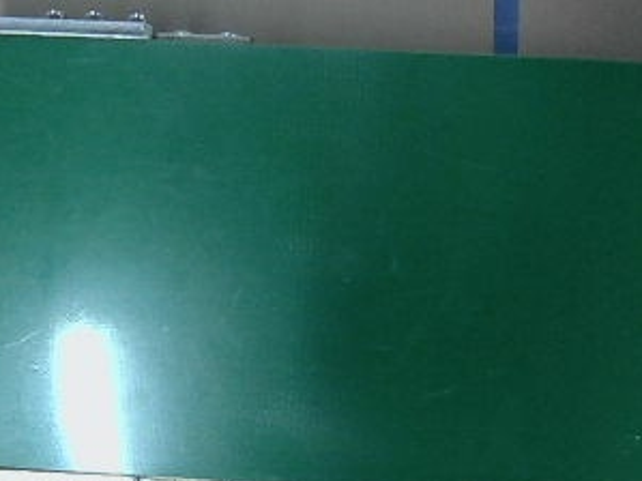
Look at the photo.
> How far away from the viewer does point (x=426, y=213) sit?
348 mm
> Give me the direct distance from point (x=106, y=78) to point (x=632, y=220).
187 mm
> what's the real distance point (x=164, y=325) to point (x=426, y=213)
99 mm
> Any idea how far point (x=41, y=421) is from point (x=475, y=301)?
158 mm
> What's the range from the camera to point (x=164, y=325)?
345 mm
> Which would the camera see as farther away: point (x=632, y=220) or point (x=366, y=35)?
point (x=366, y=35)
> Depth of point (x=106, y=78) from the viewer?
343 mm
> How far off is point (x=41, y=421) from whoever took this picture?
343 mm
